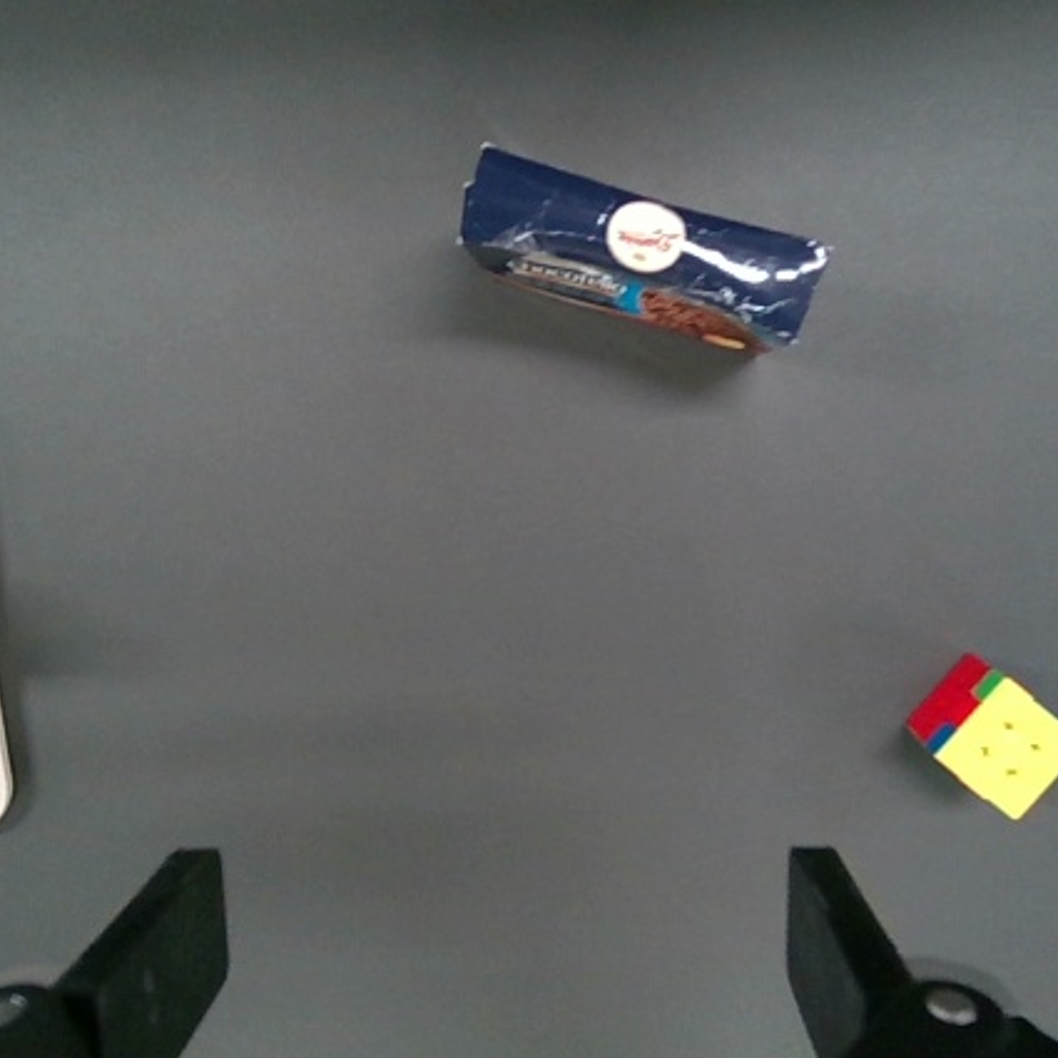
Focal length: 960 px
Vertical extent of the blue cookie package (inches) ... 4.9
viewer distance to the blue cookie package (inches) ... 16.3
